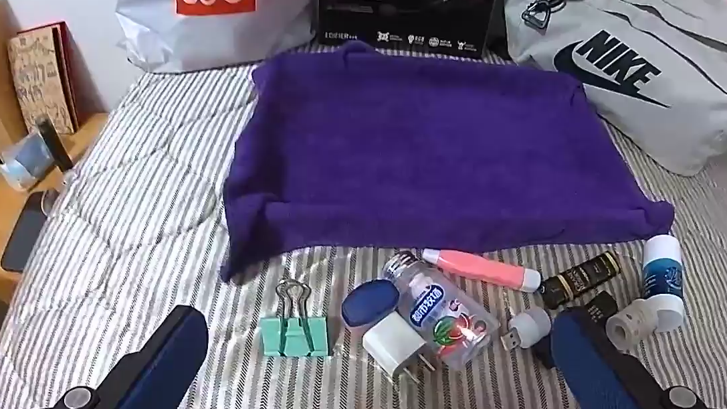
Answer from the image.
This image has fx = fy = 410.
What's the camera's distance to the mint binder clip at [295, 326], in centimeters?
24.0 cm
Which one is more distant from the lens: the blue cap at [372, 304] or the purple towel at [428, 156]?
The purple towel
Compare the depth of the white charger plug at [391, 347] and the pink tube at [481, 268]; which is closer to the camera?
The white charger plug
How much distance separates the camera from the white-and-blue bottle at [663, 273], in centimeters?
26.0 cm
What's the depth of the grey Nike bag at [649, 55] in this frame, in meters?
0.350 m
